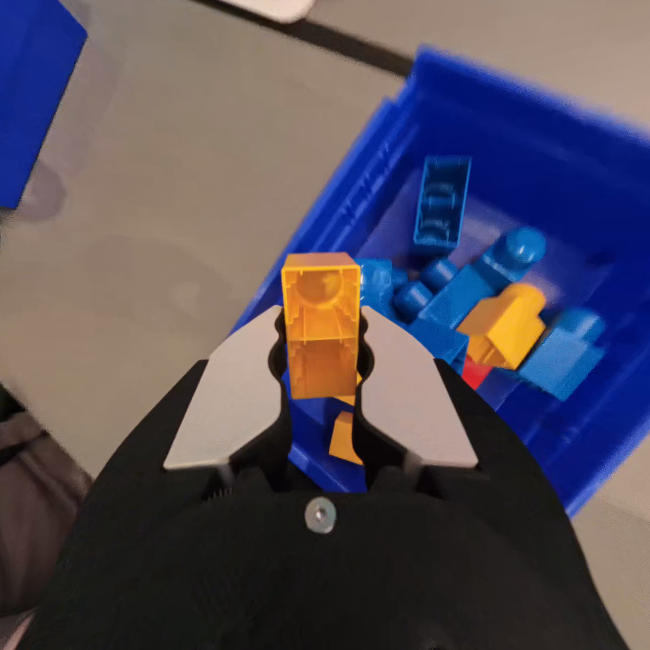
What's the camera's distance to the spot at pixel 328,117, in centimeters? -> 28 cm
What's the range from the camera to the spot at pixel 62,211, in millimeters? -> 369 mm
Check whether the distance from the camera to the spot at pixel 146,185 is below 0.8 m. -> yes
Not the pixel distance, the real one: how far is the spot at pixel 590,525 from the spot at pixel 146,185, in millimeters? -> 562 mm
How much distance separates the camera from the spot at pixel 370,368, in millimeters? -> 92 mm
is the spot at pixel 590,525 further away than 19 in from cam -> no
